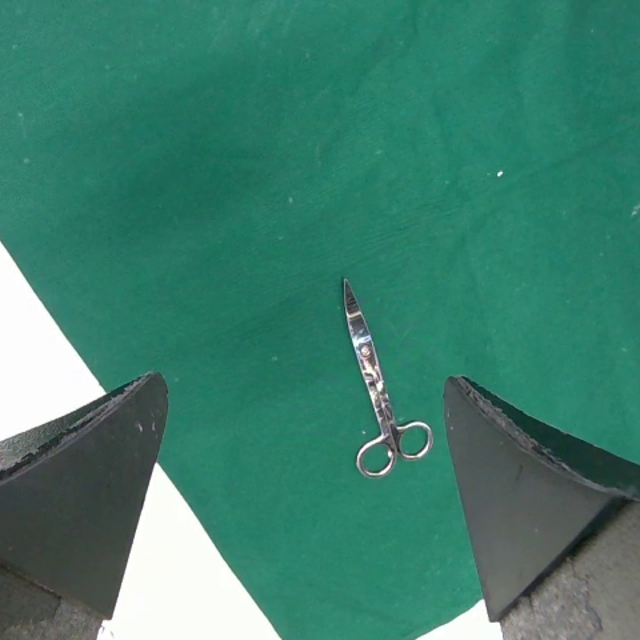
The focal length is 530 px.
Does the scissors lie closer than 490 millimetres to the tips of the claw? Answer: Yes
